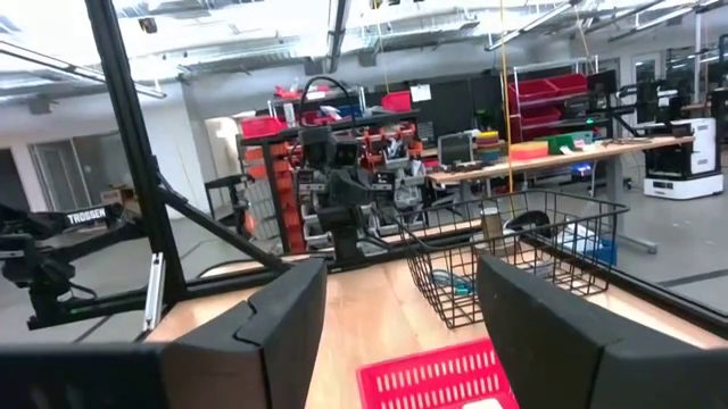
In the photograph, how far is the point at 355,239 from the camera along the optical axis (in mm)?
770

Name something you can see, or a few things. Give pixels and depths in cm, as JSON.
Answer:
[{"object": "red bin", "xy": [432, 381], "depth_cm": 34.3}]

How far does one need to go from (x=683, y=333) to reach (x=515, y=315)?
462 millimetres

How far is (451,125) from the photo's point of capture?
4844mm

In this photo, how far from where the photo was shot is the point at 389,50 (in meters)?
4.977

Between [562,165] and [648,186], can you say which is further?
[648,186]

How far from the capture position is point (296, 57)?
4930 mm

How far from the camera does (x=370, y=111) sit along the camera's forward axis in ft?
8.030

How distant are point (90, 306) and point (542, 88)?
457.5 cm

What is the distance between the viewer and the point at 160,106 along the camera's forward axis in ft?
16.195

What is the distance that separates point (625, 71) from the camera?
16.174 feet

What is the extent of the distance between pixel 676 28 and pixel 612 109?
9.219ft

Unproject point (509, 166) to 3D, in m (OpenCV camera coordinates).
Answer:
(0.943, -0.271, 2.421)

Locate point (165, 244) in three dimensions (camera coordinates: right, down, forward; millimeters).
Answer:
(-391, 73, 717)

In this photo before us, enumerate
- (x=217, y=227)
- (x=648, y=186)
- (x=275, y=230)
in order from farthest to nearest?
(x=648, y=186)
(x=275, y=230)
(x=217, y=227)

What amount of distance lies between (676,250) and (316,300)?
3232mm

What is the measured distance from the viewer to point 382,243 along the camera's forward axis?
0.817 m

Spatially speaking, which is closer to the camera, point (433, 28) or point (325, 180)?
point (325, 180)
